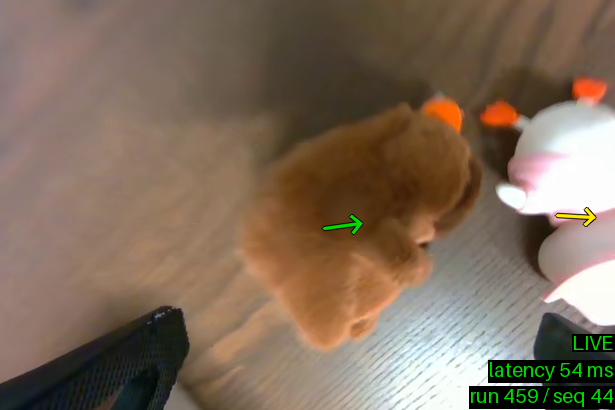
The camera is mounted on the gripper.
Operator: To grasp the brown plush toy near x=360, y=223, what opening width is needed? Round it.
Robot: approx. 4 inches
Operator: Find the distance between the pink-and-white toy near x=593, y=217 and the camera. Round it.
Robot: approx. 7 inches
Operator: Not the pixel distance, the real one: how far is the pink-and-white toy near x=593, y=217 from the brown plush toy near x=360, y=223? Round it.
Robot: approx. 4 inches
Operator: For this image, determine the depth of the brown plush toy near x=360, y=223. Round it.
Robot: approx. 6 inches
